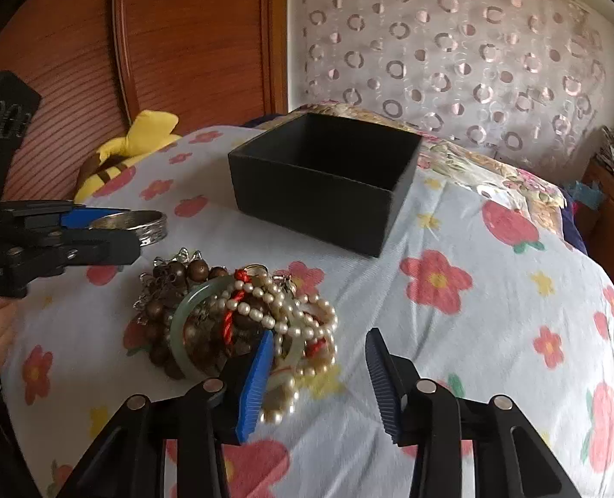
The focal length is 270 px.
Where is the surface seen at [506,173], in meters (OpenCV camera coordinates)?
(0.864, -0.352, 0.887)

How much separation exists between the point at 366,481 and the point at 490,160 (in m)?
1.305

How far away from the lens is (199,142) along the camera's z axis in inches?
14.57

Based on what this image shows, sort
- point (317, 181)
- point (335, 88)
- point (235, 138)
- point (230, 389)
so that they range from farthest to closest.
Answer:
1. point (335, 88)
2. point (235, 138)
3. point (317, 181)
4. point (230, 389)

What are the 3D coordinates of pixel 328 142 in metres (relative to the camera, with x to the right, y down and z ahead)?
(0.022, -0.116, 0.271)

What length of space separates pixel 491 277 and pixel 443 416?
159 mm

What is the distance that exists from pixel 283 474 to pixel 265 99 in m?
1.386

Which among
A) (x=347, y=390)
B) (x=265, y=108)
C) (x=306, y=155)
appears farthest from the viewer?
(x=265, y=108)

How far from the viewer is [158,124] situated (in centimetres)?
54.7

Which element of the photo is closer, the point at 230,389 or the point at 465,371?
the point at 230,389

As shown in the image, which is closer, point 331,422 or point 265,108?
point 331,422

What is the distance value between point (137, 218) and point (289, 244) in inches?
4.54

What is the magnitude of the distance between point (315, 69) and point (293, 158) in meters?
2.064

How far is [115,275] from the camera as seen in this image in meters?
0.180

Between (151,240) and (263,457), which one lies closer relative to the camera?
(263,457)

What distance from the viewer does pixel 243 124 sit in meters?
1.114

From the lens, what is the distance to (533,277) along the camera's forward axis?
167 millimetres

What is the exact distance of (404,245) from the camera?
7.66 inches

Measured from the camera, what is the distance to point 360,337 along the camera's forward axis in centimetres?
14.3

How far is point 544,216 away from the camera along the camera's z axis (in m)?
0.675

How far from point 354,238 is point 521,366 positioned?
0.148m

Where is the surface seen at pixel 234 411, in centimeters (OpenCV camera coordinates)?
(-2.2, 4.8, 6.6)

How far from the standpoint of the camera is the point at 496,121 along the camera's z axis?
1342 mm
